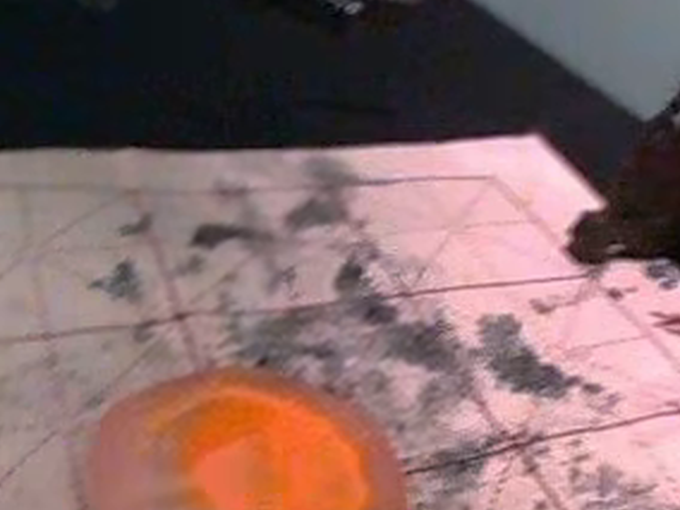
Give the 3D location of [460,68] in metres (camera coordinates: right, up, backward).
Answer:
(0.087, 0.133, -0.668)

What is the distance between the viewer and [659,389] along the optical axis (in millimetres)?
379

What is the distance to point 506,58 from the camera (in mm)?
698

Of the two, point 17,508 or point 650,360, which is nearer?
point 17,508

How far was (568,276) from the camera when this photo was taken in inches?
17.60

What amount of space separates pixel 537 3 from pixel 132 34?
1.054ft

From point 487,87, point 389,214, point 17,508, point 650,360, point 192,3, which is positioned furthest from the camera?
point 192,3

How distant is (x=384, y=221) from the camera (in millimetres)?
468

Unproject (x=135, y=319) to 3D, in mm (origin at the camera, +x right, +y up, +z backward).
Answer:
(-78, -25, -375)

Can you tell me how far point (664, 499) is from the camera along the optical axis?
1.068ft

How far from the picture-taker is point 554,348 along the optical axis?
396 mm

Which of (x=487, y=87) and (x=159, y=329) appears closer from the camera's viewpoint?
(x=159, y=329)

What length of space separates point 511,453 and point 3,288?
206mm

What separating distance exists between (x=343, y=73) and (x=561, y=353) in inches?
11.70

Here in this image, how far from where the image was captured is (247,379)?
32.9 centimetres

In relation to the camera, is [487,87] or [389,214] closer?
[389,214]

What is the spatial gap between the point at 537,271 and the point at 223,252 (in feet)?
0.485

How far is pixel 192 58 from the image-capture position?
1.996ft

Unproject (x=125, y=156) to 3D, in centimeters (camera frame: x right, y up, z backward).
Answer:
(-10.6, 4.9, -48.3)

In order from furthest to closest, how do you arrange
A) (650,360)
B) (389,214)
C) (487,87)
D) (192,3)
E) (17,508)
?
(192,3), (487,87), (389,214), (650,360), (17,508)

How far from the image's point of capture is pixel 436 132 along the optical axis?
568 millimetres

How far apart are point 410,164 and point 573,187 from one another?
9.4cm

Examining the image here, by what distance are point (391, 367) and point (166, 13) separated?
1.284 ft
